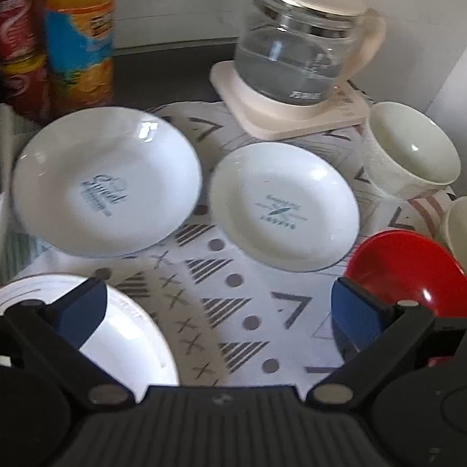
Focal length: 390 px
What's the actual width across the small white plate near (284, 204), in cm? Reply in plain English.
The small white plate near (284, 204) is roughly 17.1 centimeters across.
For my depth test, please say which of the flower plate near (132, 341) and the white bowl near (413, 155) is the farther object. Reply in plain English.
Of the flower plate near (132, 341) and the white bowl near (413, 155), the more remote from the camera is the white bowl.
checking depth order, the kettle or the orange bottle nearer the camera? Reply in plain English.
In this photo, of the kettle and the orange bottle, the one closer to the camera is the orange bottle.
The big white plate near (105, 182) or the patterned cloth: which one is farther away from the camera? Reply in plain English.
As for the big white plate near (105, 182) and the patterned cloth, the farther away is the big white plate.
